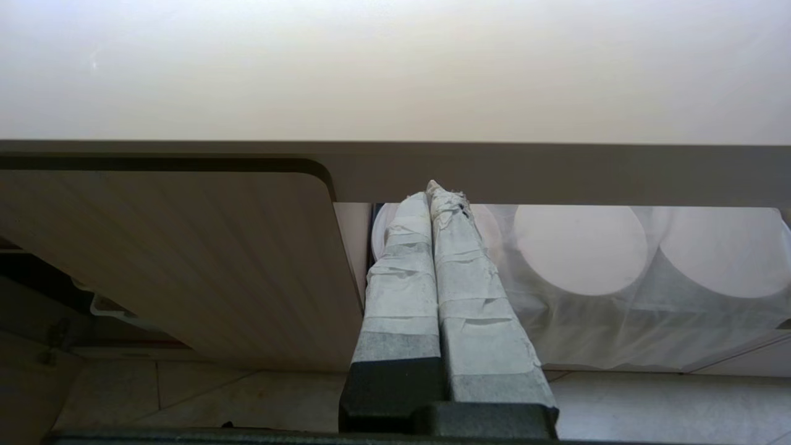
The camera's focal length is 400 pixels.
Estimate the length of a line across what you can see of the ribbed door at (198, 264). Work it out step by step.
Real size ~ 39.2 cm
Endpoints: (42, 259), (349, 270)
Size in pixels = sqrt((349 - 42)**2 + (270 - 259)**2) = 307 px
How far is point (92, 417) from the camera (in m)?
1.021
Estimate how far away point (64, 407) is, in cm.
102.6
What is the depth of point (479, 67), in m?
0.355
